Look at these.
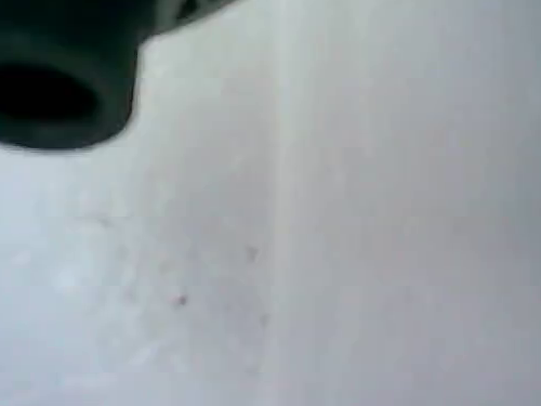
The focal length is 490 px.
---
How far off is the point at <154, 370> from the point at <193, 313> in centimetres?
Close to 3 cm.
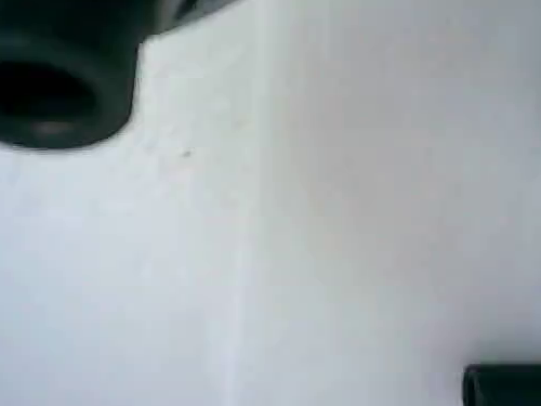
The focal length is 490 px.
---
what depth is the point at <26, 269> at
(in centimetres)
That's 29 cm.
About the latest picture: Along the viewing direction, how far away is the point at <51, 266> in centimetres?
Approximately 29 cm.
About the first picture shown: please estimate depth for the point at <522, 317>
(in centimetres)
Approximately 22 cm.
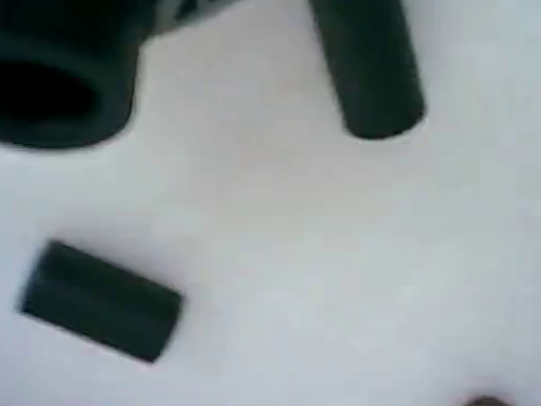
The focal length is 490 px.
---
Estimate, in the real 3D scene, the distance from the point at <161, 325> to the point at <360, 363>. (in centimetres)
They're about 9 cm apart.
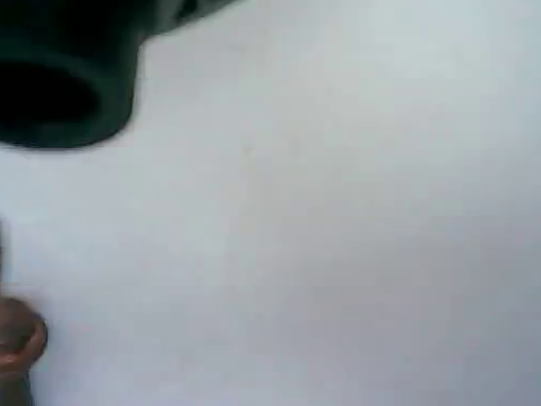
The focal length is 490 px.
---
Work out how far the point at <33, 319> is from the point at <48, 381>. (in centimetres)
About 3 cm apart.
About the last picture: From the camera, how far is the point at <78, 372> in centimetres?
Maybe 19 cm.
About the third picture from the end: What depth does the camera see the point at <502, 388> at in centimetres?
Its depth is about 25 cm.
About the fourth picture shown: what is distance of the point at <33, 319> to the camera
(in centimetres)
About 20 cm from the camera.
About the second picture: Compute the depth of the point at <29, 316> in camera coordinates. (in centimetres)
Roughly 28 cm from the viewpoint.
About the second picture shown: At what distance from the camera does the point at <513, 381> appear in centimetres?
I'd estimate 25 cm.
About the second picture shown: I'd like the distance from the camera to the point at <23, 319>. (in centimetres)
The camera is 28 cm from the point at <23, 319>.
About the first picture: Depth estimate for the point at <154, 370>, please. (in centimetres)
22 cm.
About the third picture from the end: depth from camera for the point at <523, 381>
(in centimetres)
Estimated at 25 cm.
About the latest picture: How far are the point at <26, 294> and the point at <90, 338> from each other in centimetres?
My estimate is 3 cm.
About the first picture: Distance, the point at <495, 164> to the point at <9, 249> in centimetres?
I'd say 22 cm.
